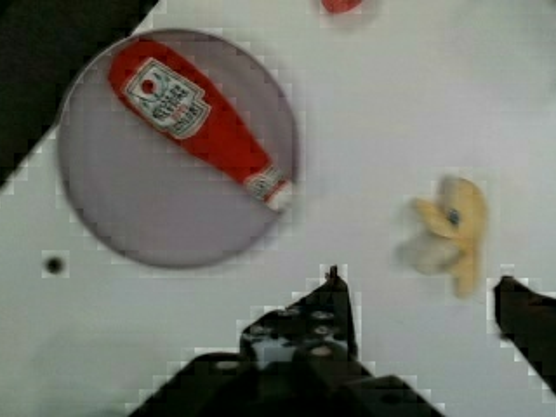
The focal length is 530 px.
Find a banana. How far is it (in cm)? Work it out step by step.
Position in the image: (449, 230)
Opposite edges: (436, 272), (462, 178)
Apparent size = sqrt((462 - 436)^2 + (272 - 178)^2) = 98 px
Actual size ≈ 10.7 cm
Depth = focal length * actual size / apparent size = 530 * 10.7 / 98 = 57.9 cm
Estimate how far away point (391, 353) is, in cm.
58.1
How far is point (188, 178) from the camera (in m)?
0.578
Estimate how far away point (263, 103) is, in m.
0.579
